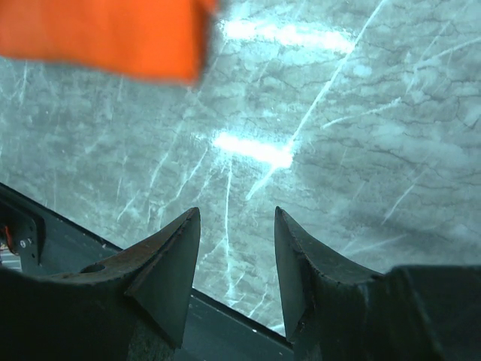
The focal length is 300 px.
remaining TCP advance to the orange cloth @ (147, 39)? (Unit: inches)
Estimated 4.9 in.
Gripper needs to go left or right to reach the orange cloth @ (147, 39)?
The answer is left.
